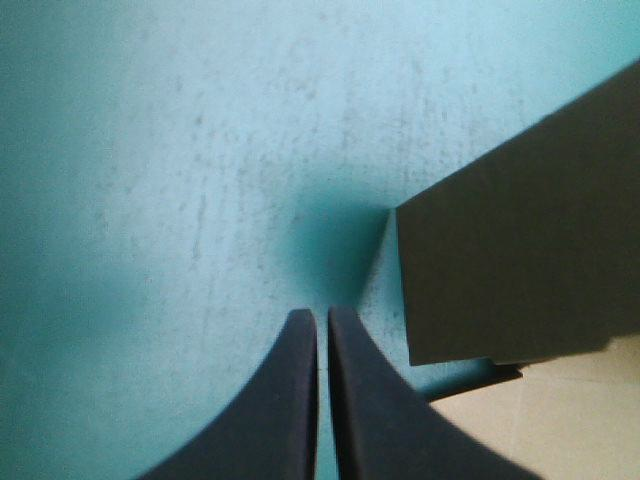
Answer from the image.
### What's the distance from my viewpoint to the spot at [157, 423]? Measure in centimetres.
24.6 centimetres

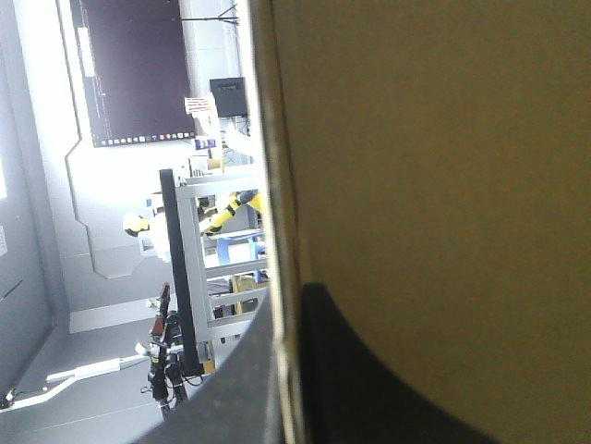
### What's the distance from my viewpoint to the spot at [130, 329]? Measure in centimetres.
493.1 centimetres

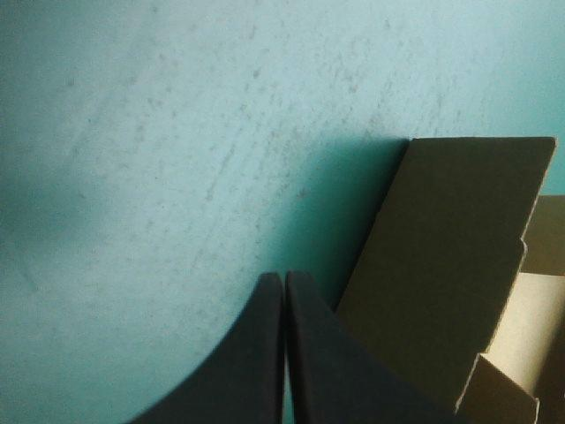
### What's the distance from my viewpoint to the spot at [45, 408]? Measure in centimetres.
20.3 centimetres

